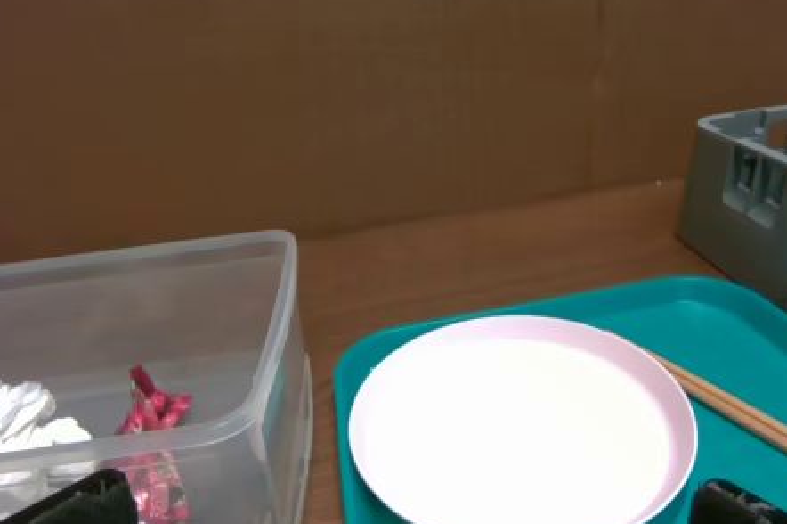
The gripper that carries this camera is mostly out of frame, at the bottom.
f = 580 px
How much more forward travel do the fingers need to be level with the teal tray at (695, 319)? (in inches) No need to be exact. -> 12 inches.
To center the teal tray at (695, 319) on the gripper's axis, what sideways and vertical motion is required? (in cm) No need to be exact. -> Right 20 centimetres, down 13 centimetres.
